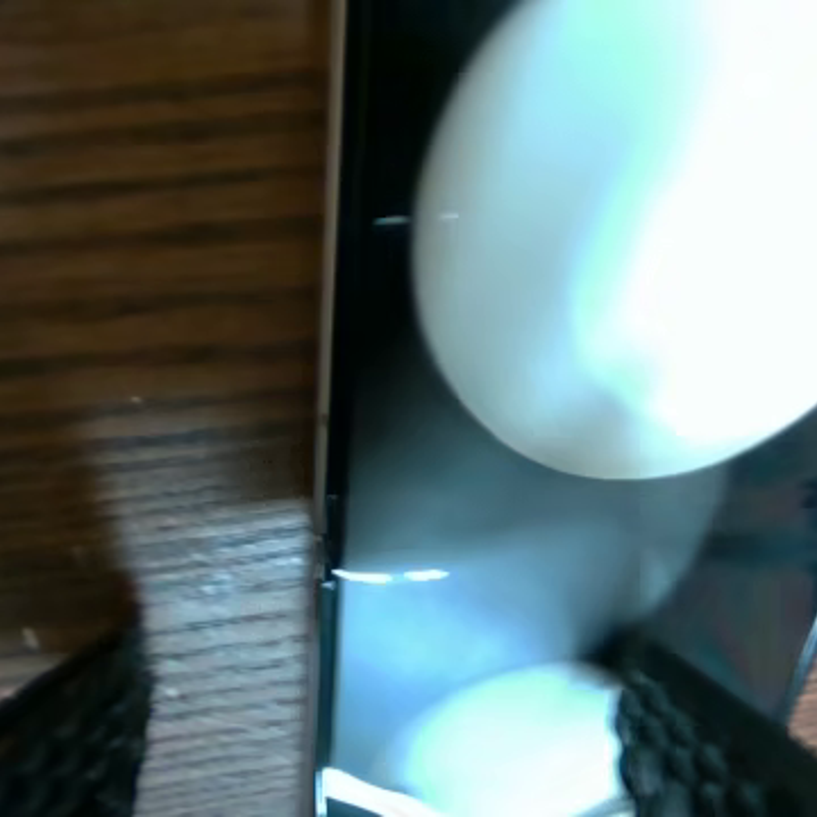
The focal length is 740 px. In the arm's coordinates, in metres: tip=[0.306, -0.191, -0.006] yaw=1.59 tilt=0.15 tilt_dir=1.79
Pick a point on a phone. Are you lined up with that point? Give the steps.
Phone: pixel (500, 559)
Going straight down, the gripper lands at: (379, 667)
Gap right in the picture ≈ 0.014 m
Gap up in the picture ≈ 0.017 m
Picture right, in the arm's axes = (cos(yaw), sin(yaw)) = (cos(1.59), sin(1.59)) = (-0.019, 1.000)
Picture up, in the arm's axes = (-sin(yaw), cos(yaw)) = (-1.000, -0.019)
Move = gap right · picture right + gap up · picture up = 0.014 · (-0.019, 1.000) + 0.017 · (-1.000, -0.019) = (-0.017, 0.014) m
Goal = tip + move = (0.306, -0.191) + (-0.017, 0.014) = (0.289, -0.177) m
Length of the move = √((-0.017)² + 0.014²) = 0.022 m
Lined up (within 0.02 m)? 0.022 ≥ 0.02, so no
